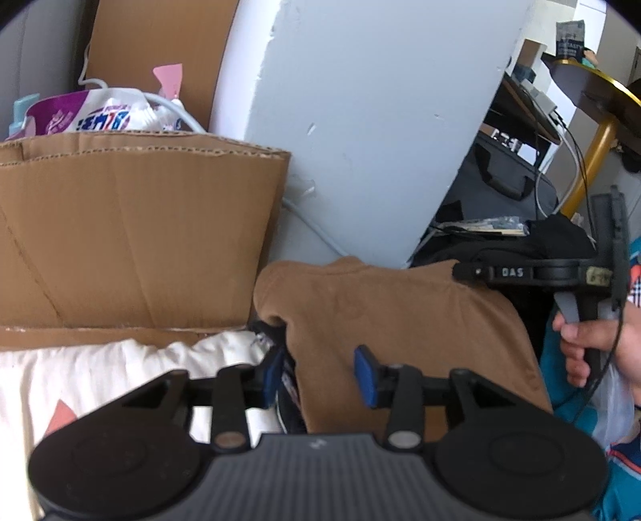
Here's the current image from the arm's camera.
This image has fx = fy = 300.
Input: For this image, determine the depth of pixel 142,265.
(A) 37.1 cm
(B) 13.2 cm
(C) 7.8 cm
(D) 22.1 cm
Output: D
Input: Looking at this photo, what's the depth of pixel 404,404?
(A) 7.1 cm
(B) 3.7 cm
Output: A
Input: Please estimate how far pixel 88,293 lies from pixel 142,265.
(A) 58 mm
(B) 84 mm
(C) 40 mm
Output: B
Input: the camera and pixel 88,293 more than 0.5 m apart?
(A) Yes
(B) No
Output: B
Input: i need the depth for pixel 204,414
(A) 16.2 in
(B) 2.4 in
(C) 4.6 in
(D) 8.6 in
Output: D
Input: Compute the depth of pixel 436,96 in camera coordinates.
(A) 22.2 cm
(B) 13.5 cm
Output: A
